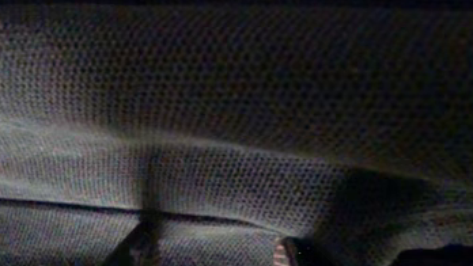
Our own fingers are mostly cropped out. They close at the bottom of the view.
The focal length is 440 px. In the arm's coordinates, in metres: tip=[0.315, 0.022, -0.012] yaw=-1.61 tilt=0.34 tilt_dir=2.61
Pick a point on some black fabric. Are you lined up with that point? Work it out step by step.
Black fabric: pixel (343, 54)
Where the gripper would land: (224, 246)
Gap right in the picture ≈ 0.016 m
Gap up in the picture ≈ 0.053 m
Picture right, in the arm's axes = (cos(yaw), sin(yaw)) = (cos(-1.61), sin(-1.61)) = (-0.039, -0.999)
Picture up, in the arm's axes = (-sin(yaw), cos(yaw)) = (0.999, -0.039)
Move = gap right × picture right + gap up × picture up = 0.016 × (-0.039, -0.999) + 0.053 × (0.999, -0.039) = (0.052, -0.018) m
New position = tip + move = (0.315, 0.022) + (0.052, -0.018) = (0.367, 0.004) m
Length of the move = √(0.052² + (-0.018)²) = 0.055 m
Lined up (within 0.02 m)? 0.055 ≥ 0.02, so no
